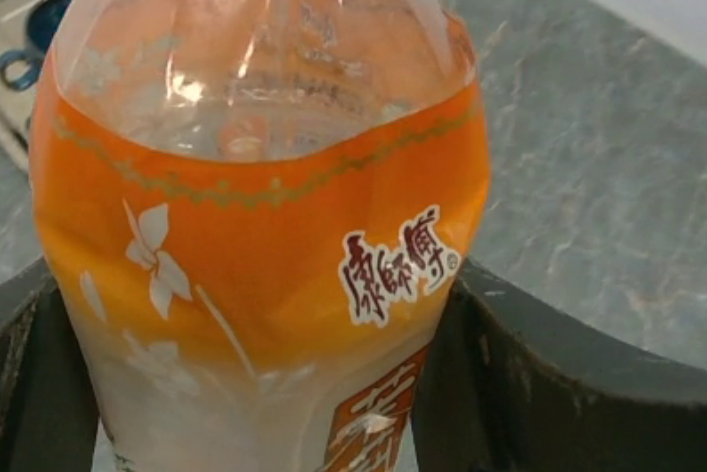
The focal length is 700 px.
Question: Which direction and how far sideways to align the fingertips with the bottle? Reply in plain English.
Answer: 0.001 m to the right, roughly.

